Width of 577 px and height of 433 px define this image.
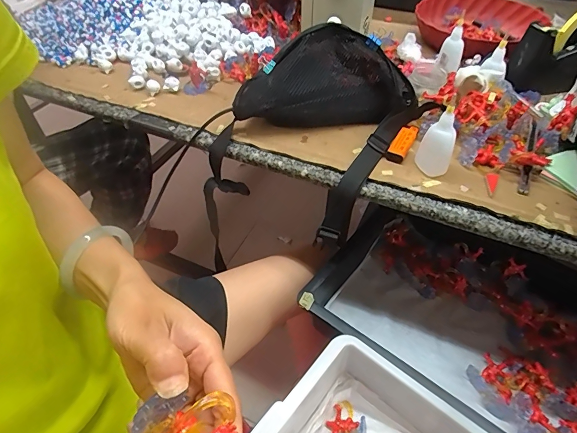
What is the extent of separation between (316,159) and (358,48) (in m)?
0.17

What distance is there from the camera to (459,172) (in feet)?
1.63

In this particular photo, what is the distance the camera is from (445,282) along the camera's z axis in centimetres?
65.4

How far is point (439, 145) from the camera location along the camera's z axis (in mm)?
461

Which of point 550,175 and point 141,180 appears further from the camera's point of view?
point 141,180

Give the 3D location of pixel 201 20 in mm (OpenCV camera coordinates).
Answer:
(-167, -377, 728)

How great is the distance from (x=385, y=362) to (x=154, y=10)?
2.672 feet

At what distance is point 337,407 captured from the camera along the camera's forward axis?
1.711ft

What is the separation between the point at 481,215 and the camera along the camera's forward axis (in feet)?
1.48

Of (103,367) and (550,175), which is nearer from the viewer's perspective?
(103,367)

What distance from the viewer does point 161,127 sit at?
1.937 ft

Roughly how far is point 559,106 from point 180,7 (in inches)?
27.72

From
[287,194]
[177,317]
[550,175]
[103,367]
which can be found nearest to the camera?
[177,317]

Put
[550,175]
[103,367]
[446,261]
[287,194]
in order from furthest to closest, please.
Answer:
[287,194] → [446,261] → [550,175] → [103,367]

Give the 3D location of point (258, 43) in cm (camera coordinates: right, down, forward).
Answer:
(-5.6, -32.7, 71.6)

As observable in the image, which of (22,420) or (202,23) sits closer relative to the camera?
(22,420)

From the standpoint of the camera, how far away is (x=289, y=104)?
0.54 m

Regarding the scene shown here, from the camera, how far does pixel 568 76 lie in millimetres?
632

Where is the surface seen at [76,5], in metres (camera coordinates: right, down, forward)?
(-0.436, -0.435, 0.780)

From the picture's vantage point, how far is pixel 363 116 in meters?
0.55

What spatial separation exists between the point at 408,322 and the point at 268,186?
89.3 centimetres

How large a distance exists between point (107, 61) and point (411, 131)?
1.863ft

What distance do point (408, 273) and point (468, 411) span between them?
0.26 m
